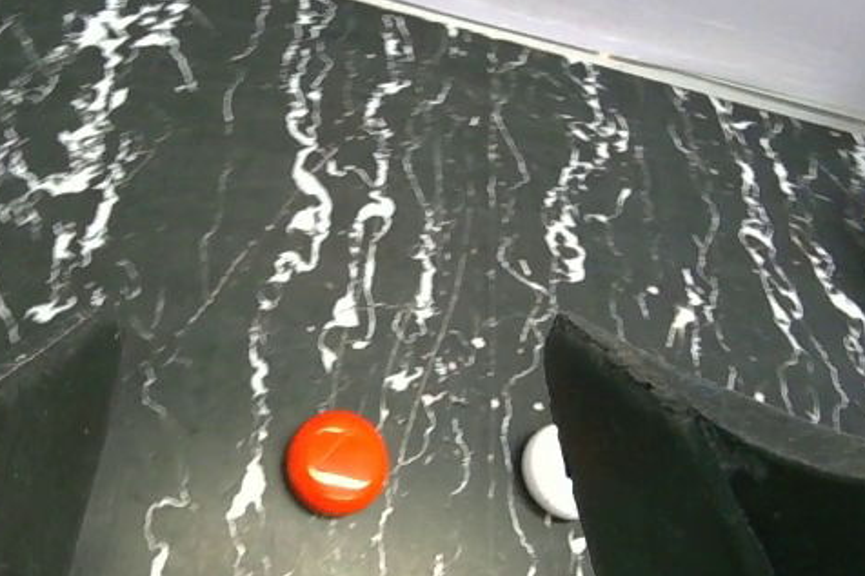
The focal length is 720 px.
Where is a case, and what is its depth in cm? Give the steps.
Pixel: (337, 462)
Endpoints: (336, 411), (336, 516)
Size in the image = 516 - 411 = 105 px
Physical size ~ 4.9 cm
Distance from the camera = focal length * physical size / size in the image = 720 * 4.9 / 105 = 33.6 cm
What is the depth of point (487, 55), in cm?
53.6
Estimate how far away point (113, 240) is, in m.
0.392
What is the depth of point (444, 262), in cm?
43.6
